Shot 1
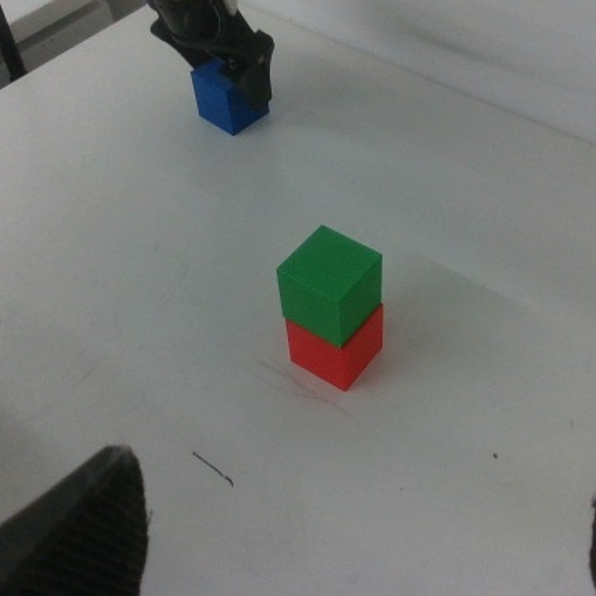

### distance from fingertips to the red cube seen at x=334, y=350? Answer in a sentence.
Distance from the claw tips to the red cube seen at x=334, y=350 is estimated at 393mm.

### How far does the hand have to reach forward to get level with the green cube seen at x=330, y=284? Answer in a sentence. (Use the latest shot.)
Along the tool axis, the green cube seen at x=330, y=284 sits beyond the tool tip by 348mm.

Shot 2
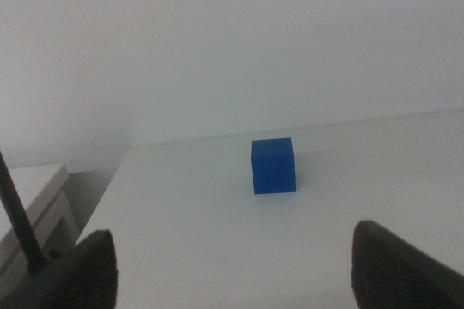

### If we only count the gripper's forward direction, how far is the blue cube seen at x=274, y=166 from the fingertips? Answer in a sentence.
Moving straight along its axis, the tool tip reaches the level of the blue cube seen at x=274, y=166 after 318mm.

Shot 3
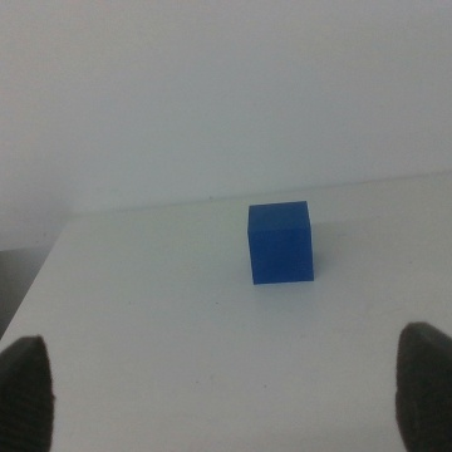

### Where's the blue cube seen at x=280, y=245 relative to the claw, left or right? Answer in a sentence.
In this image, the blue cube seen at x=280, y=245 sits on the gripper's right.

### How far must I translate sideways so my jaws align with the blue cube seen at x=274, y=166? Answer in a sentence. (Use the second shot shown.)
The lateral shift required before the jaws line up with the blue cube seen at x=274, y=166 is 55mm right.

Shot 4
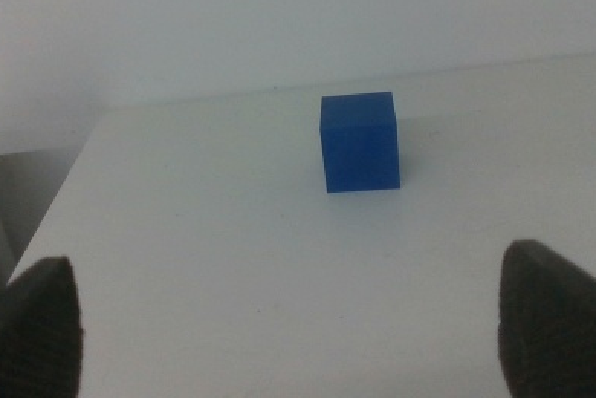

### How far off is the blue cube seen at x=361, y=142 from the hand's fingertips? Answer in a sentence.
The blue cube seen at x=361, y=142 is located 339mm from the end effector's fingertips.

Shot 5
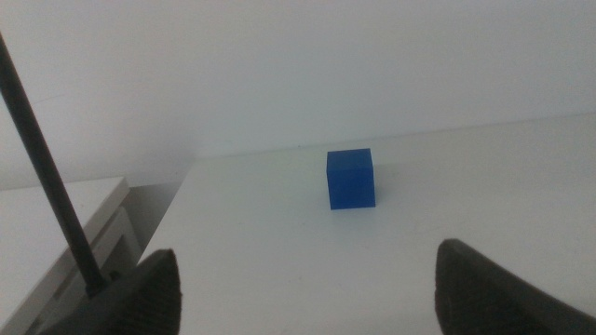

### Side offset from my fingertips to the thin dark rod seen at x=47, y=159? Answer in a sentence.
The arm's lateral step to align the jaws with the thin dark rod seen at x=47, y=159 is 253mm left.

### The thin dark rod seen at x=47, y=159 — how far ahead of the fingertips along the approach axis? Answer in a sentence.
The forward distance from the fingertips along the approach axis to the thin dark rod seen at x=47, y=159 is 298mm.

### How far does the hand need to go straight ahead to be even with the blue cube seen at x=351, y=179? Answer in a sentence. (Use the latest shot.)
The blue cube seen at x=351, y=179 lies ahead of the gripper tips, along the gripper axis, by 319mm.

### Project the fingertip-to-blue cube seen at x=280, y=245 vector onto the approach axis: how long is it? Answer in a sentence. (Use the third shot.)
The fingertips would draw level with the blue cube seen at x=280, y=245 after a forward move of 318mm.

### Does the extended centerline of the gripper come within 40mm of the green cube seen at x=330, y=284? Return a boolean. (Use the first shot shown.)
False

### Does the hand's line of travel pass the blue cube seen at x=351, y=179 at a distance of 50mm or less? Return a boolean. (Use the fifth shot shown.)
False

